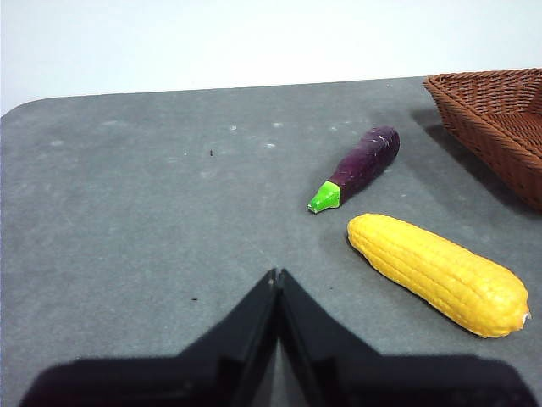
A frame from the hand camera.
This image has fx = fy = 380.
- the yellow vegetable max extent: 0.131 m
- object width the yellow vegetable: 0.042 m
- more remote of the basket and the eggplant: the basket
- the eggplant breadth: 0.036 m
